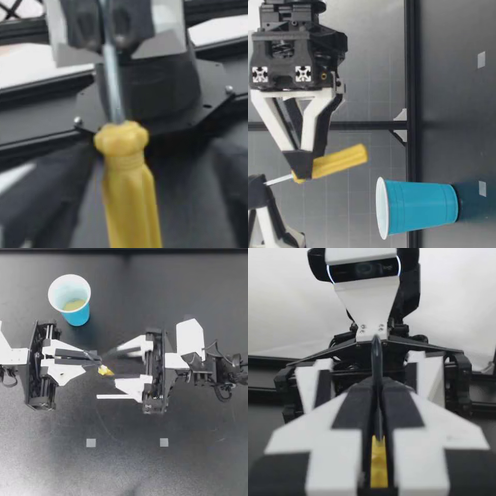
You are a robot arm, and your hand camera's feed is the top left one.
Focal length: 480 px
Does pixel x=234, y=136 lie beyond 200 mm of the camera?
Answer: Yes
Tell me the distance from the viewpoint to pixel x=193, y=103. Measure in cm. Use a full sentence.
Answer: Measured from the camera, pixel x=193, y=103 is 58 cm away.
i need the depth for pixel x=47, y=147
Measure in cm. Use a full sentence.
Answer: The range from the camera to pixel x=47, y=147 is 61 cm.
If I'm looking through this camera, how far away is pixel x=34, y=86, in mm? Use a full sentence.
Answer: In camera coordinates, pixel x=34, y=86 has a depth of 763 mm.
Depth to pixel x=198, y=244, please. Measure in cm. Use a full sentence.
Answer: Pixel x=198, y=244 has a depth from the camera of 41 cm.
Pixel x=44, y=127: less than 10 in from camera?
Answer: No
